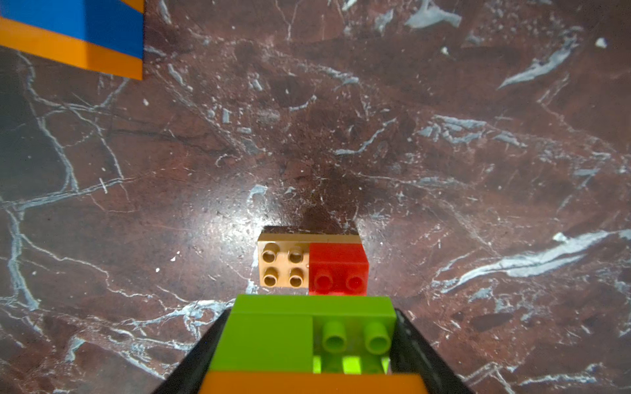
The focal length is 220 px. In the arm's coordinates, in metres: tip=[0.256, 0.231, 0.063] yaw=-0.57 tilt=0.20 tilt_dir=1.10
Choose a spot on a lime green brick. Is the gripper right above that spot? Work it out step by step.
Lime green brick: pixel (307, 334)
Going straight down, the gripper lands at: (311, 319)
Offset right in the picture ≈ -0.001 m
Offset up in the picture ≈ 0.010 m (as if seen from straight overhead; perspective puts the point's pixel below the landing spot)
Picture right, in the arm's axes = (cos(yaw), sin(yaw)) = (cos(-0.57), sin(-0.57)) = (0.842, -0.540)
Picture up, in the arm's axes = (-sin(yaw), cos(yaw)) = (0.540, 0.842)
Move = offset right · picture right + offset up · picture up = -0.001 · (0.842, -0.540) + 0.010 · (0.540, 0.842) = (0.005, 0.009) m
Goal = tip + move = (0.256, 0.231) + (0.005, 0.009) = (0.261, 0.240) m
Distance to move = √(0.005² + 0.009²) = 0.010 m
Lined up (within 0.02 m)? 0.010 < 0.02, so yes
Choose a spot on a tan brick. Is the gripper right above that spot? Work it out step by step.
Tan brick: pixel (282, 266)
Going straight down, the gripper lands at: (311, 319)
Offset right in the picture ≈ -0.019 m
Offset up in the picture ≈ -0.004 m
Picture right, in the arm's axes = (cos(yaw), sin(yaw)) = (cos(-0.57), sin(-0.57)) = (0.842, -0.540)
Picture up, in the arm's axes = (-sin(yaw), cos(yaw)) = (0.540, 0.842)
Move = offset right · picture right + offset up · picture up = -0.019 · (0.842, -0.540) + (-0.004) · (0.540, 0.842) = (-0.018, 0.007) m
Goal = tip + move = (0.256, 0.231) + (-0.018, 0.007) = (0.238, 0.238) m
Distance to move = √((-0.018)² + 0.007²) = 0.019 m
Lined up (within 0.02 m)? 0.019 < 0.02, so yes
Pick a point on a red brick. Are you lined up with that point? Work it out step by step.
Red brick: pixel (338, 269)
Going straight down, the gripper lands at: (311, 319)
Offset right in the picture ≈ 0.013 m
Offset up in the picture ≈ 0.007 m
Picture right, in the arm's axes = (cos(yaw), sin(yaw)) = (cos(-0.57), sin(-0.57)) = (0.842, -0.540)
Picture up, in the arm's axes = (-sin(yaw), cos(yaw)) = (0.540, 0.842)
Move = offset right · picture right + offset up · picture up = 0.013 · (0.842, -0.540) + 0.007 · (0.540, 0.842) = (0.015, -0.001) m
Goal = tip + move = (0.256, 0.231) + (0.015, -0.001) = (0.271, 0.230) m
Distance to move = √(0.015² + (-0.001)²) = 0.015 m
Lined up (within 0.02 m)? 0.015 < 0.02, so yes
